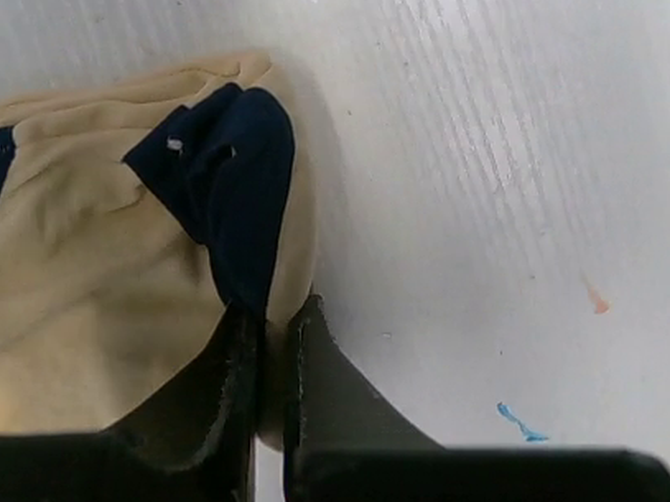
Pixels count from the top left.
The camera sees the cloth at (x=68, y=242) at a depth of 14 centimetres.
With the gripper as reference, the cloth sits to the left.
